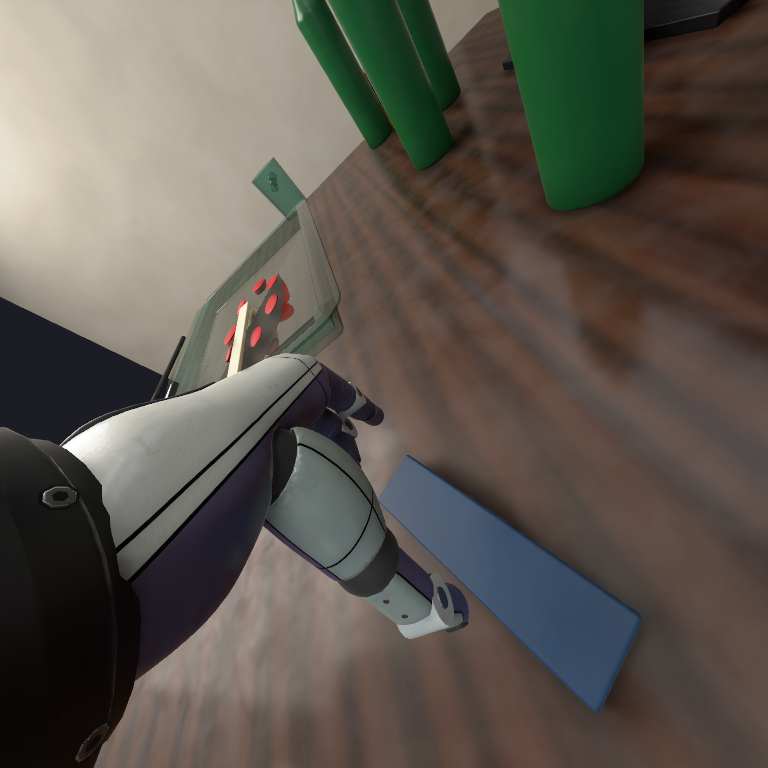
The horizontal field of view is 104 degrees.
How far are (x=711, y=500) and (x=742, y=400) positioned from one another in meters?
0.052

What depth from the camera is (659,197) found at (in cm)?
22.3

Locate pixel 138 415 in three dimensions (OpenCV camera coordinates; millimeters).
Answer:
(-50, 6, 60)

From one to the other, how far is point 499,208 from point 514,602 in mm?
365

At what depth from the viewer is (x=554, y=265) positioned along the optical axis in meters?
0.249

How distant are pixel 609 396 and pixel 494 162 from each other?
1.213ft

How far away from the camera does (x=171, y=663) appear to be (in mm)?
277

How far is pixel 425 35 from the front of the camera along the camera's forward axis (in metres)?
0.534

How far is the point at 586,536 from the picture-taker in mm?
151

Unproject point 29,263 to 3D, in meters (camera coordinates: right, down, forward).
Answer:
(-1.903, -0.647, 1.596)

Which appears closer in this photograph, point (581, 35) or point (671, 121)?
point (581, 35)

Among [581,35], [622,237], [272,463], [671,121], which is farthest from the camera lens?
[671,121]

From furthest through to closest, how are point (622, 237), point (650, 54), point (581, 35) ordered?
point (650, 54)
point (622, 237)
point (581, 35)

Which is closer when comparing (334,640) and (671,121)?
(334,640)

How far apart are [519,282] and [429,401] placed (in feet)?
0.434

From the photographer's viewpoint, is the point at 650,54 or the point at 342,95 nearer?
the point at 650,54

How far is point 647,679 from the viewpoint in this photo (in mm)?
118

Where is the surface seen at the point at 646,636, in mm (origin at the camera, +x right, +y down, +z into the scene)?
(109, 105, 124)

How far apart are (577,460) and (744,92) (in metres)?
0.317

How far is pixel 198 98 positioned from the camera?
137.4cm

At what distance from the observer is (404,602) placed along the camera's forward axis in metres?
0.097

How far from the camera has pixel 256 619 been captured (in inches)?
9.67

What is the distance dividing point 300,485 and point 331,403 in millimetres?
77
